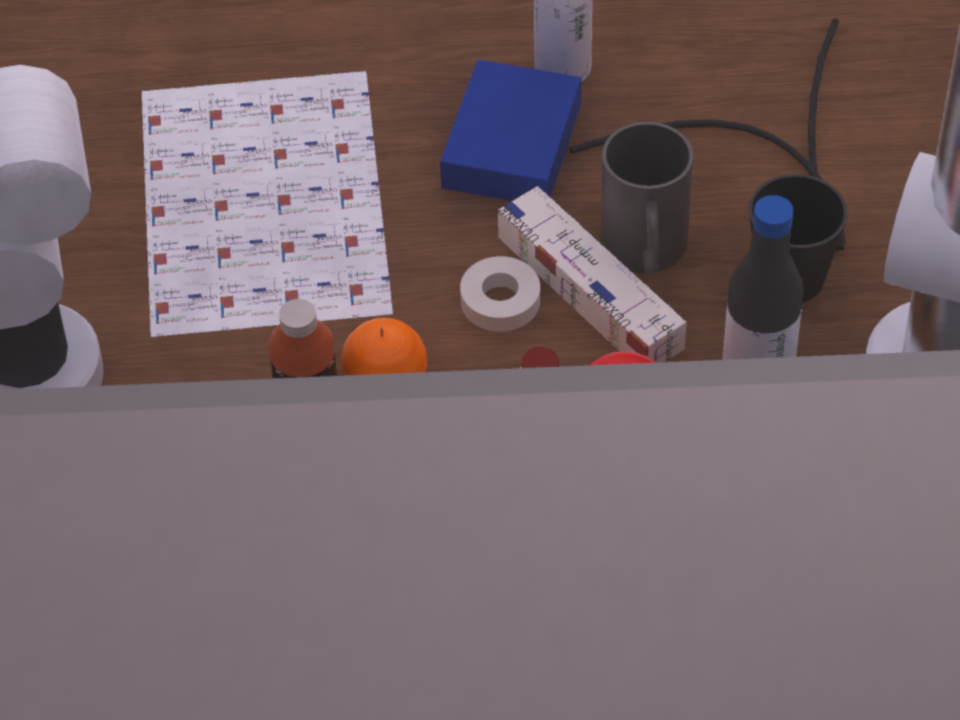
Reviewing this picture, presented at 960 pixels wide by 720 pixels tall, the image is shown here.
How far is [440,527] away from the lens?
1.735 meters

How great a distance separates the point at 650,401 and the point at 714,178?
2.637 ft

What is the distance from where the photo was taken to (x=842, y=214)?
2271mm

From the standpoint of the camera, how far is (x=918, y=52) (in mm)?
2506

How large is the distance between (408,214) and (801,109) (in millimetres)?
381

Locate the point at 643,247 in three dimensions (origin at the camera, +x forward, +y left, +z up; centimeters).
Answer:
(231.7, -14.2, 9.8)

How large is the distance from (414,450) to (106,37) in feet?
3.265

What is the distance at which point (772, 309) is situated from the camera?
2.130 metres

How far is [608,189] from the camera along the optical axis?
228.8 cm

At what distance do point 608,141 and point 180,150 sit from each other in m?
0.414

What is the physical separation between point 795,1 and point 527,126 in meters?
0.325

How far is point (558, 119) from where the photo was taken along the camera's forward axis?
241.1cm

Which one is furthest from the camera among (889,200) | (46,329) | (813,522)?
(889,200)

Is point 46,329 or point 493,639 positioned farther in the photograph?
point 46,329

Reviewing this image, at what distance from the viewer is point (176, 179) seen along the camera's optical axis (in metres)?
2.424

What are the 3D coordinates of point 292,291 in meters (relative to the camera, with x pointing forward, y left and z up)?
(2.339, 0.164, 0.060)

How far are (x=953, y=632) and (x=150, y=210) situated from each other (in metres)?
0.890

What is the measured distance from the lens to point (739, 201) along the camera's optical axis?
239.4 cm

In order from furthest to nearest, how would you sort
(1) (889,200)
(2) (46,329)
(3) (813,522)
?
(1) (889,200) > (2) (46,329) > (3) (813,522)

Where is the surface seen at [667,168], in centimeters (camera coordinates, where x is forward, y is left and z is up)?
(233.9, -16.4, 16.8)

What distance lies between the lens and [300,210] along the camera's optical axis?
2.398 metres

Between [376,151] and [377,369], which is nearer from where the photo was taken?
[377,369]

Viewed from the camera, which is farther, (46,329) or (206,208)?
(206,208)
